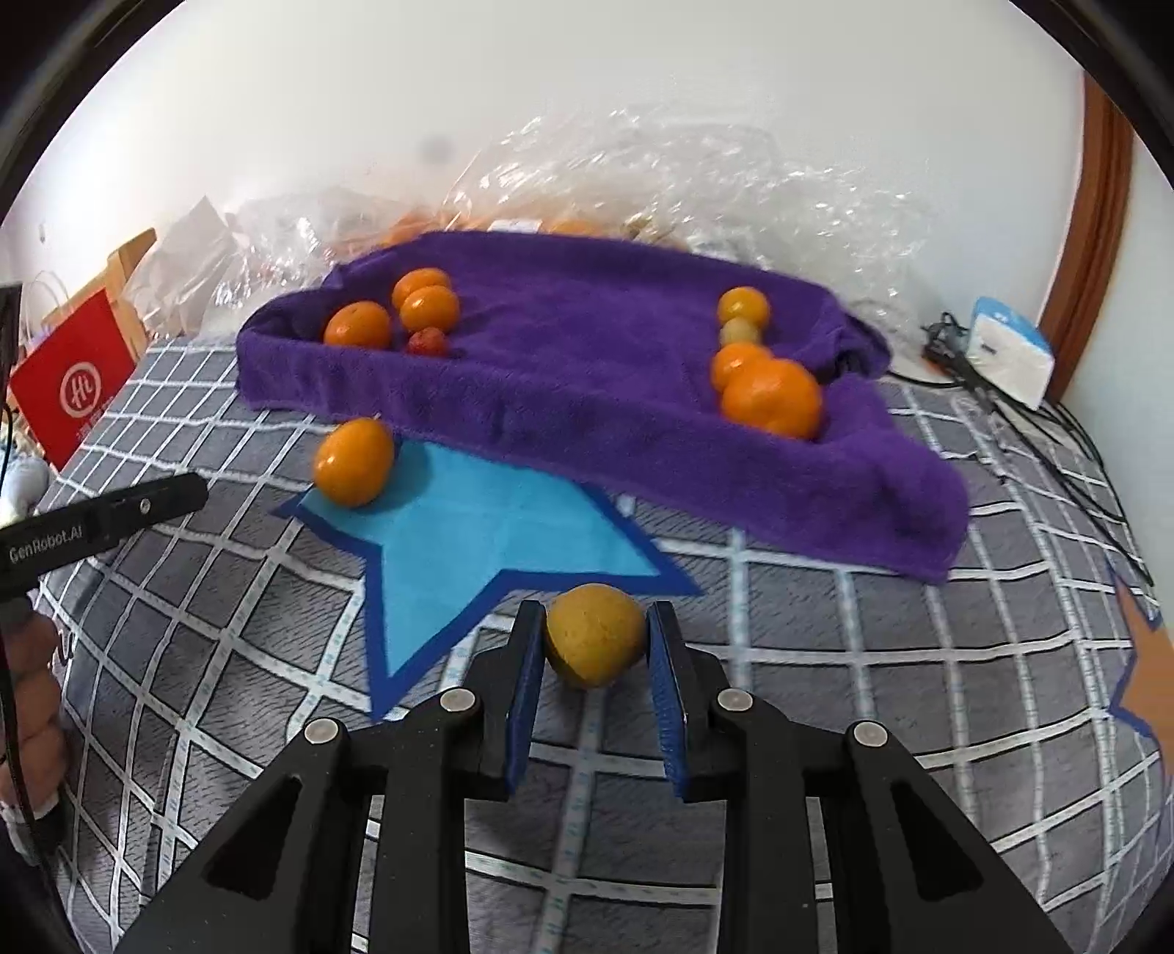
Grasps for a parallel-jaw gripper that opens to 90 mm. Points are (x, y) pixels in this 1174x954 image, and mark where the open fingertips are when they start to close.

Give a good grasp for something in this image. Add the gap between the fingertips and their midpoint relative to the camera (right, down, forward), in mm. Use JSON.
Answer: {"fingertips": [[302, 463], [435, 498]], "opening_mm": 75, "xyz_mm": [-95, -8, 166]}

